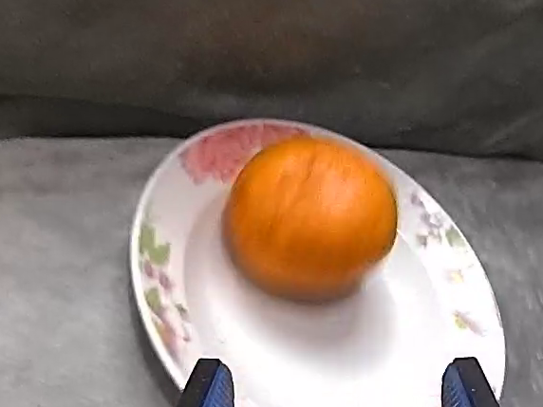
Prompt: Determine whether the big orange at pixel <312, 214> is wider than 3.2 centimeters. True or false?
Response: True

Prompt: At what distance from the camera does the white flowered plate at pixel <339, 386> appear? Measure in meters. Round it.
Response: 0.25 meters

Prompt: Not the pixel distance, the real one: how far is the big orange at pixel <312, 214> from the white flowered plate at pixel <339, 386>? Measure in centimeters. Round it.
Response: 8 centimeters

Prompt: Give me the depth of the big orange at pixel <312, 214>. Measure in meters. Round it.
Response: 0.23 meters

